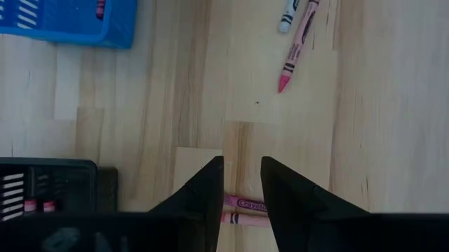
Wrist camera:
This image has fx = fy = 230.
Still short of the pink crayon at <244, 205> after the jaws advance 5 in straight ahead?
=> No
